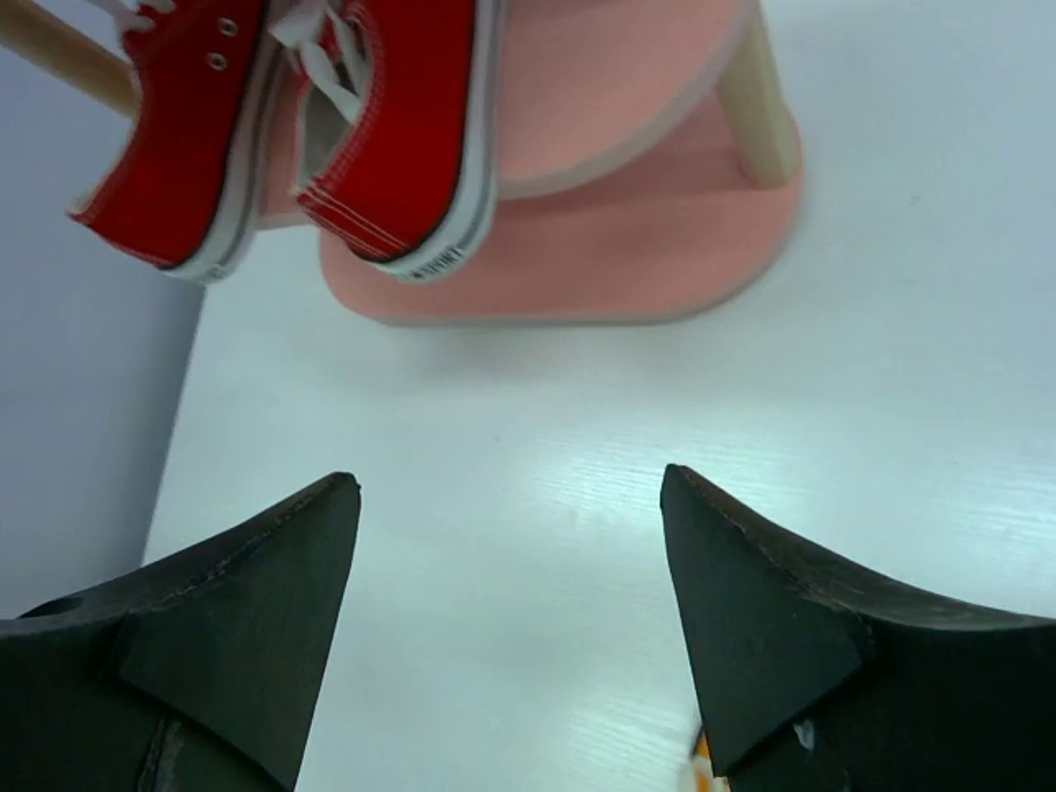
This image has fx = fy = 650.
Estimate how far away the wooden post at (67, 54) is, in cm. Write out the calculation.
True size ≈ 2.8 cm
Opposite edges: (56, 75), (80, 33)
Size in the image = sqrt((80 - 56)^2 + (75 - 33)^2) = 48 px
Depth = focal length * true size / size in the image = 650 * 2.8 / 48 = 37.9 cm
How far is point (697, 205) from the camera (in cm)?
41.2
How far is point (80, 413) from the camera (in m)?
0.625
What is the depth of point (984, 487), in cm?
33.2
